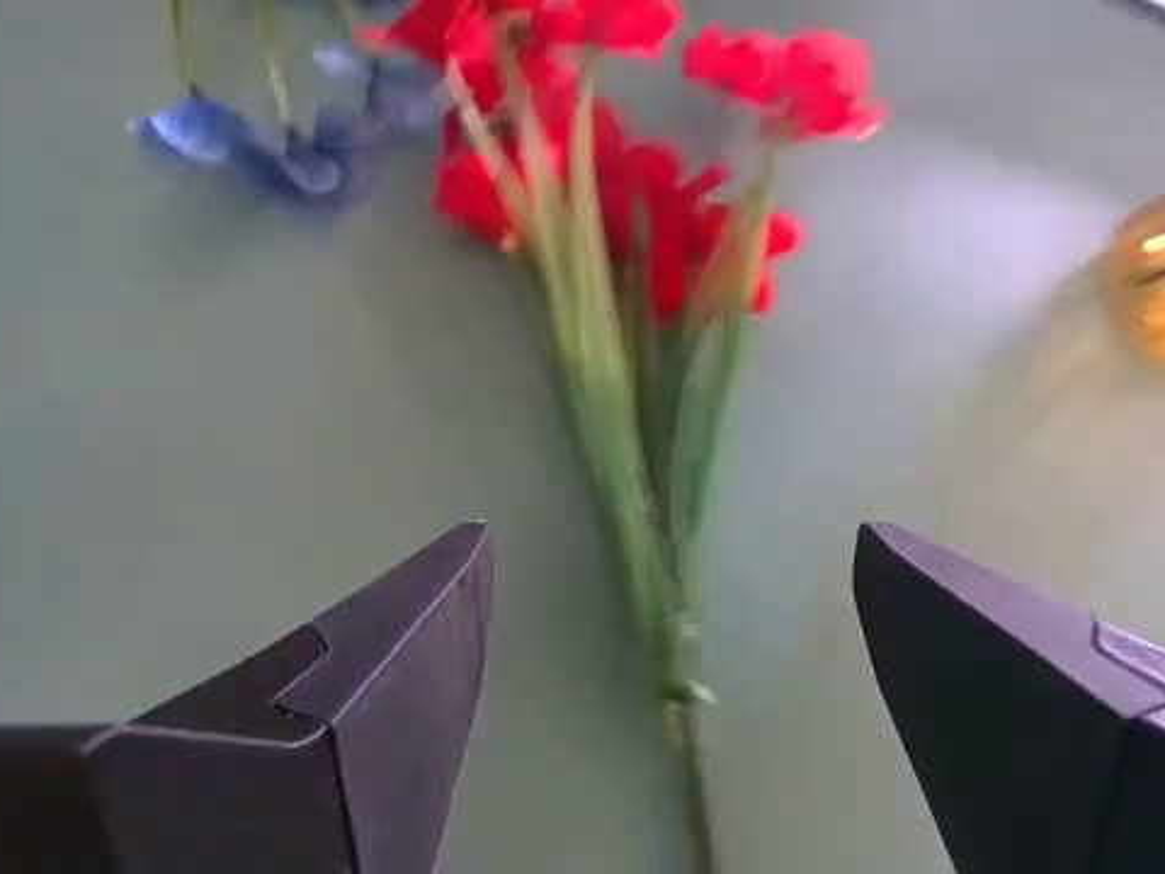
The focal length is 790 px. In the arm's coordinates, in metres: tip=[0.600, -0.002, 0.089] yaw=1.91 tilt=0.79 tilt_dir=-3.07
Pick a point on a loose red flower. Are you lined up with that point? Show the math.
Loose red flower: at (624, 219)
Going straight down, the gripper lands at: (570, 644)
Offset right in the picture ≈ 0.007 m
Offset up in the picture ≈ 0.106 m
Picture right, in the arm's axes = (cos(yaw), sin(yaw)) = (cos(1.91), sin(1.91)) = (-0.333, 0.943)
Picture up, in the arm's axes = (-sin(yaw), cos(yaw)) = (-0.943, -0.333)
Move = offset right × picture right + offset up × picture up = 0.007 × (-0.333, 0.943) + 0.106 × (-0.943, -0.333) = (-0.102, -0.029) m
Target = tip + move = (0.600, -0.002) + (-0.102, -0.029) = (0.498, -0.031) m
Distance to move = √((-0.102)² + (-0.029)²) = 0.106 m
Lined up (within 0.02 m)? 0.106 ≥ 0.02, so no
